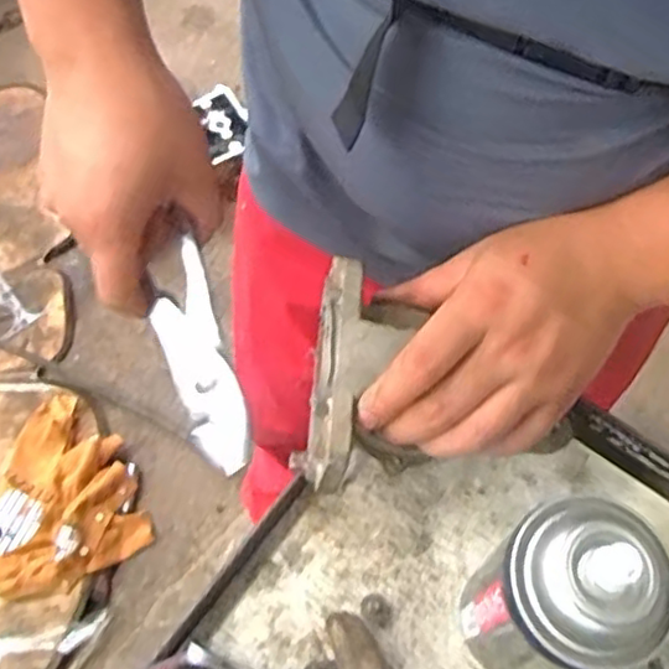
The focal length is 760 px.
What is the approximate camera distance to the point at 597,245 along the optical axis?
0.361m

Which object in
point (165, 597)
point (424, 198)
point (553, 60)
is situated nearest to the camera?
point (553, 60)

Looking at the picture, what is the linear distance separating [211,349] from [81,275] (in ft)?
3.943

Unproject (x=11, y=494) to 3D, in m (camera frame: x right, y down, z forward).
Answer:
(-0.541, 0.266, 1.311)

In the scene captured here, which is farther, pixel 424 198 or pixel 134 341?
pixel 134 341

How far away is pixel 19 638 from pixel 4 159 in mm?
964

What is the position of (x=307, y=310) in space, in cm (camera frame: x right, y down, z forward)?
(-2.1, -1.9, 59.2)

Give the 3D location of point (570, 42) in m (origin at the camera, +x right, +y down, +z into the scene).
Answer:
(0.088, -0.108, 0.272)

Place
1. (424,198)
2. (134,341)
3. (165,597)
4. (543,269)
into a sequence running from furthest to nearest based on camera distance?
(134,341), (165,597), (424,198), (543,269)

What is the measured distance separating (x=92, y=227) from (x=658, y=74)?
263mm

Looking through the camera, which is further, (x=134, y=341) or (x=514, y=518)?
(x=134, y=341)

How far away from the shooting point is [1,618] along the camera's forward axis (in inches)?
48.63

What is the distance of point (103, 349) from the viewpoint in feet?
4.720

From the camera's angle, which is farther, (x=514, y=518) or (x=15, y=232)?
(x=15, y=232)

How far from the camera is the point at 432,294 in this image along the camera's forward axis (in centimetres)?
39.9

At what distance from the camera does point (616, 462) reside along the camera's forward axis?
43.7 centimetres

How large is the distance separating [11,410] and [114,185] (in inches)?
45.60

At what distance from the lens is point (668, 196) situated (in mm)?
359

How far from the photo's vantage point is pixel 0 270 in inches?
60.28

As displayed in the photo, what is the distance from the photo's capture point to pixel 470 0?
26.7 cm

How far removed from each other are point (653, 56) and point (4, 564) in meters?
1.268

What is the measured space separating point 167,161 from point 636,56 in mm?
226

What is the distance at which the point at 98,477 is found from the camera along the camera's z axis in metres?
1.309
